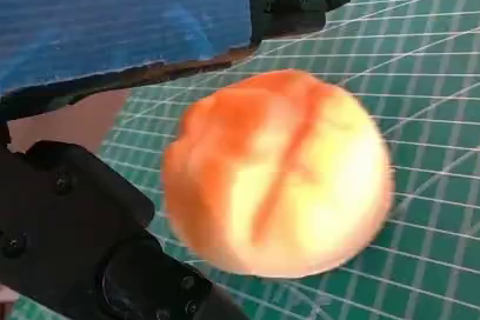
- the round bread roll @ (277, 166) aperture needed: 2.8 inches
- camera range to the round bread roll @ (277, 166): 5.3 inches
